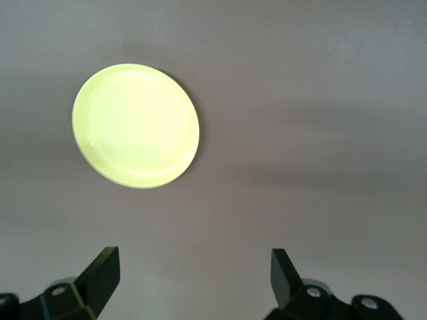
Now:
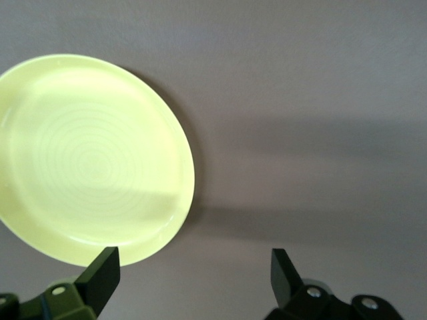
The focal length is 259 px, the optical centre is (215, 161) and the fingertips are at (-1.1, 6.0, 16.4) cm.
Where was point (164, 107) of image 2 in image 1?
[184, 94]
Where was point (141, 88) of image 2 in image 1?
[171, 83]
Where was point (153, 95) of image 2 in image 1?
[177, 87]
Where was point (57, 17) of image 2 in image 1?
[123, 41]
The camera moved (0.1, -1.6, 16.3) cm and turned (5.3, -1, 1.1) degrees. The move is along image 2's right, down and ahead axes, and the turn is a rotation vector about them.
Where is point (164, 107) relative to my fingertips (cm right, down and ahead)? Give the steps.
In image 1: (184, 94)
Lens distortion: small
Corrected for the turn = (184, 94) rotated by (-5.3, 1, -1.1) degrees = (188, 120)
Parallax in x = 188 - 164 = 24 px
Pixels from centre = 188 - 215 = -27 px
Depth = (focal length * move right - pixels from centre * move ahead) / parallax = (259 * 0.1 - (-27) * 16.3) / 24 = (25.9 - (-440.1)) / 24 = 466 / 24 = 19.4 cm
Right of the camera = (x - centre x) * depth / focal length = (164 - 215) * 19.4 / 259 = -3.8 cm
Down from the camera = (y - centre y) * depth / focal length = (107 - 161) * 19.4 / 259 = -4.0 cm
From the fingertips = (right, down, depth) - fingertips = (-3.8, -4.0, 19.4) - (-1.1, 6.0, 16.4) = (-2.7, -10.0, 3.0) cm
Is that point where the fingertips would close? no
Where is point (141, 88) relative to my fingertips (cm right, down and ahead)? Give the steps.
In image 1: (171, 83)
Lens distortion: small
Corrected for the turn = (171, 83) rotated by (-5.3, 1, -1.1) degrees = (175, 109)
Parallax in x = 175 - 141 = 34 px
Pixels from centre = 175 - 215 = -40 px
Depth = (focal length * move right - pixels from centre * move ahead) / parallax = (259 * 0.1 - (-40) * 16.3) / 34 = (25.9 - (-652)) / 34 = 677.9 / 34 = 19.9 cm
Right of the camera = (x - centre x) * depth / focal length = (141 - 215) * 19.9 / 259 = -5.7 cm
Down from the camera = (y - centre y) * depth / focal length = (88 - 161) * 19.9 / 259 = -5.6 cm
From the fingertips = (right, down, depth) - fingertips = (-5.7, -5.6, 19.9) - (-1.1, 6.0, 16.4) = (-4.6, -11.6, 3.5) cm
Is that point where the fingertips would close? no
